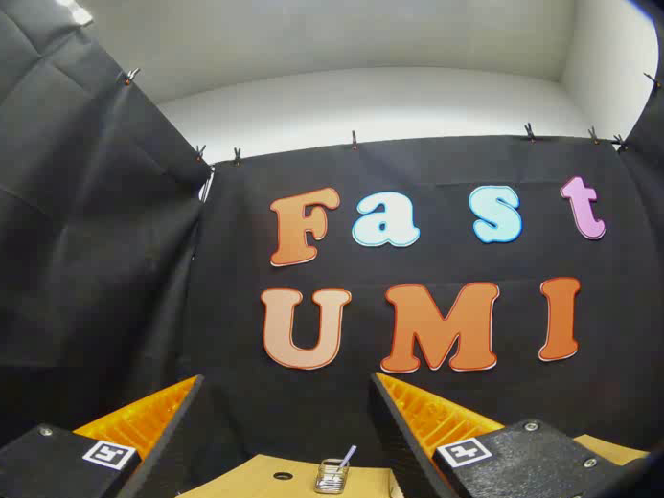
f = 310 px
**Question:** Estimate how far from the lens the spot at pixel (433, 149) is. A rough figure will do.
**Answer:** 115 cm.

**Question:** Say whether the spot at pixel (88, 304) is located less than 100 cm from the camera that shot this.
**Answer:** Yep.

**Question:** Out of the spot at pixel (241, 159) and the spot at pixel (529, 330), which one is the farther away?
**Answer:** The spot at pixel (241, 159).

**Question:** I'm wondering how far the spot at pixel (529, 330) is from the spot at pixel (520, 169). A rough figure will do.
**Answer:** 69 cm.

**Question:** Of the spot at pixel (476, 160) and the spot at pixel (516, 320), which has the smaller depth?
**Answer:** The spot at pixel (516, 320).

**Question:** How far off is the spot at pixel (520, 169) from whoever took this picture? A rough figure will do.
**Answer:** 103 cm.

